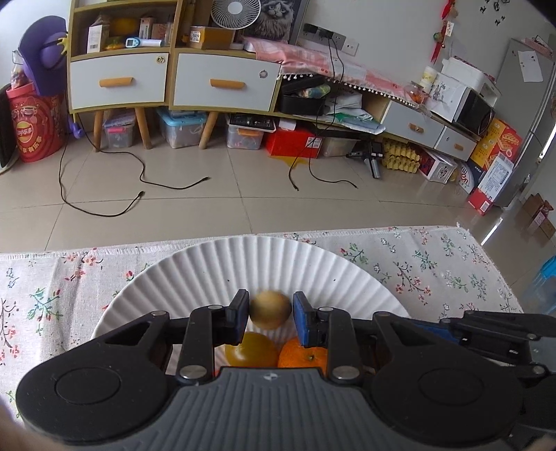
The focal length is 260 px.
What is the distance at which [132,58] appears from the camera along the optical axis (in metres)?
0.585

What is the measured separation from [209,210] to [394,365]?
0.719 m

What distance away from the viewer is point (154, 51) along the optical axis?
598 mm

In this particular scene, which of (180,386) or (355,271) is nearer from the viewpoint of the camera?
(180,386)

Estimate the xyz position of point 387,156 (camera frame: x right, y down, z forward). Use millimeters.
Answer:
(611, -423, 1209)

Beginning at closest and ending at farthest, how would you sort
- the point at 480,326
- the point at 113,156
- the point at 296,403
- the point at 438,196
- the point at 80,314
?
1. the point at 296,403
2. the point at 480,326
3. the point at 80,314
4. the point at 113,156
5. the point at 438,196

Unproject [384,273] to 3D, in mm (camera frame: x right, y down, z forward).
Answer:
(117, 37, 247)

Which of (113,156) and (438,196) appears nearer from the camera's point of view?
(113,156)

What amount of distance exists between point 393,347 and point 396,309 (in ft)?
0.359

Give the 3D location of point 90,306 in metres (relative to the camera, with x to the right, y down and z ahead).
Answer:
(-0.133, 0.051, 0.153)

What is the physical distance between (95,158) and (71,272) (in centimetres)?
85.5

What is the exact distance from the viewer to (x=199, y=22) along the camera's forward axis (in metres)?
0.647

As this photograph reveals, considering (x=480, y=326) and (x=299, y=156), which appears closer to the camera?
(x=480, y=326)

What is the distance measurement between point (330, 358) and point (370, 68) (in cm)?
143.9

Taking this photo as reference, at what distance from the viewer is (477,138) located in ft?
4.059

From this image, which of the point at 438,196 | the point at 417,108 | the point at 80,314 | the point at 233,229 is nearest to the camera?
the point at 80,314

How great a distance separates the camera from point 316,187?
0.951 meters

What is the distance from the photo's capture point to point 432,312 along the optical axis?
0.225m

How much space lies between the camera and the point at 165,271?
14.7cm

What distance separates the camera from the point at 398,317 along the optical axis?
93mm

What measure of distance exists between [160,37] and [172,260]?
3.058 feet

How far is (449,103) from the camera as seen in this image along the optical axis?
104.3 cm

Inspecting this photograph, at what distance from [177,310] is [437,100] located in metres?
1.641
